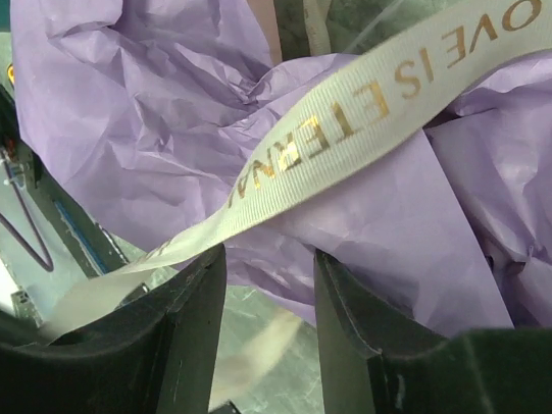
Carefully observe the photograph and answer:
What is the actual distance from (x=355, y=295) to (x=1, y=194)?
82.5cm

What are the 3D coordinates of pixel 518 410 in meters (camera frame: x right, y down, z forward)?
(0.016, 0.014, 0.029)

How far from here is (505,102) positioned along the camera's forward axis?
0.117 meters

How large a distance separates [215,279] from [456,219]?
0.067m

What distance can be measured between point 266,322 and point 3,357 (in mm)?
270

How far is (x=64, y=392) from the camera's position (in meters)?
0.047

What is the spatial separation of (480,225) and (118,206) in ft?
0.487

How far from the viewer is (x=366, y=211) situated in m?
0.124

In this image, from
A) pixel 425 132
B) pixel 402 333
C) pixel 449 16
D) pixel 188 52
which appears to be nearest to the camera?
pixel 402 333

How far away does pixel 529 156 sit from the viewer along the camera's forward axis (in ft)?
0.382

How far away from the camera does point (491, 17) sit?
10.5cm

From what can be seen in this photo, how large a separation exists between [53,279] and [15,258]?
23.3cm

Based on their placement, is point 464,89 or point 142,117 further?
point 142,117

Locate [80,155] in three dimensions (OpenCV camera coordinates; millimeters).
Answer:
(-83, -22, 188)

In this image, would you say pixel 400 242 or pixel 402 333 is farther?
pixel 400 242

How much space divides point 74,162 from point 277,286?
0.101 metres

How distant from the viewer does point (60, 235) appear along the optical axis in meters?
0.570

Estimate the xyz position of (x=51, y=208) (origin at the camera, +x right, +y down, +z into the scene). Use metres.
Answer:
(-0.282, 0.002, 0.559)

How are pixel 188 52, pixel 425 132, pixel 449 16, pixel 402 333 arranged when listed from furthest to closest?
pixel 188 52, pixel 425 132, pixel 449 16, pixel 402 333

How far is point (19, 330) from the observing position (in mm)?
222

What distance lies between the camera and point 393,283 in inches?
4.92

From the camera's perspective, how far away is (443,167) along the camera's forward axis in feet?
0.404

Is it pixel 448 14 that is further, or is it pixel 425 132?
pixel 425 132
